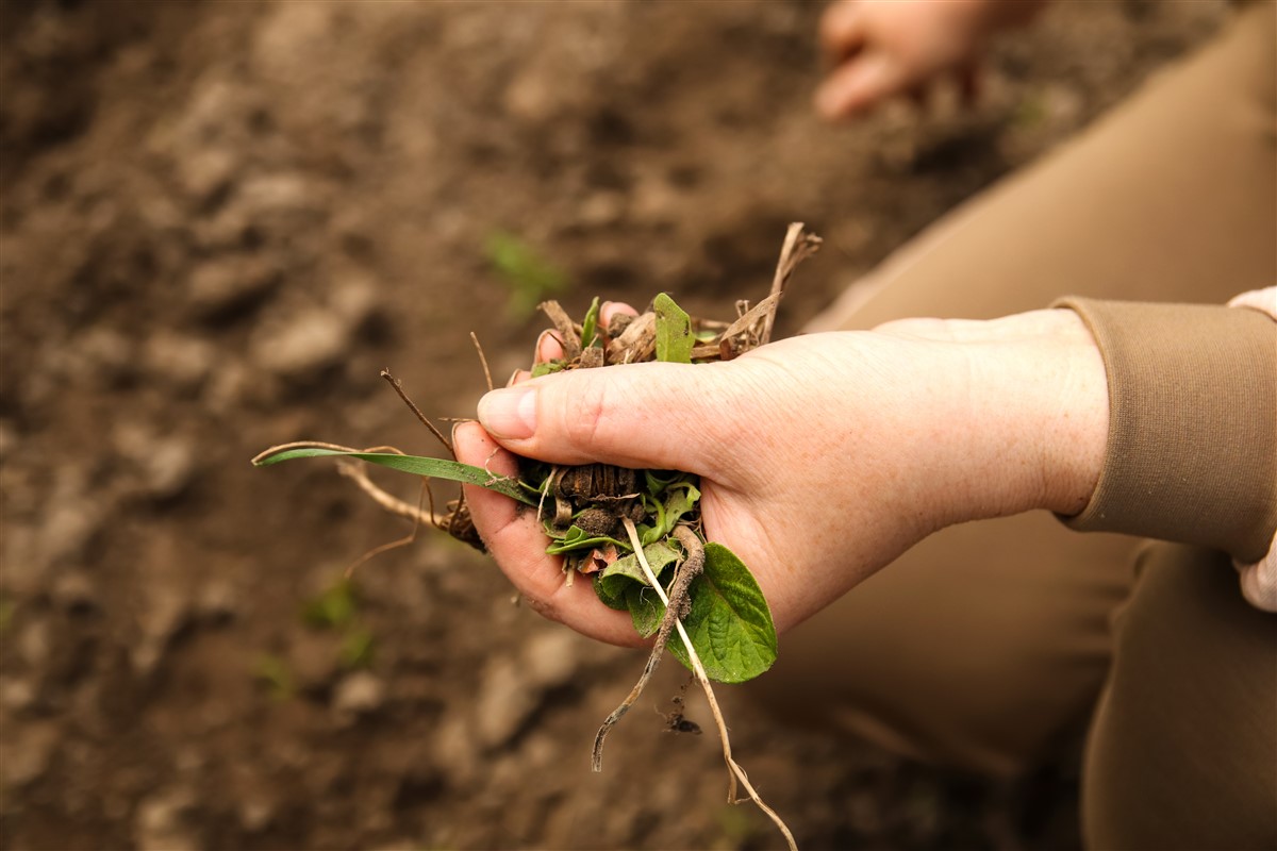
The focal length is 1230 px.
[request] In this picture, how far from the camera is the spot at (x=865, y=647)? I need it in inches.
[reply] Somewhere near 17.6 in.
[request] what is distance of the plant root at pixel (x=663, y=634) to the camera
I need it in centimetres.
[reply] Looks like 30.0 cm.
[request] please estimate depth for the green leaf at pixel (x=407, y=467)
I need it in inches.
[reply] It's roughly 12.3 in from the lens.
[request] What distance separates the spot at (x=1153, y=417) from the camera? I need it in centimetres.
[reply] 32.0 cm.
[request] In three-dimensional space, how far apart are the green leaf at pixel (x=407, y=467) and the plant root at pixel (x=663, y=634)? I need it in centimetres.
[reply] Looks like 7.7 cm.
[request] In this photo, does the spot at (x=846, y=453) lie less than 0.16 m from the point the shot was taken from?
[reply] No.
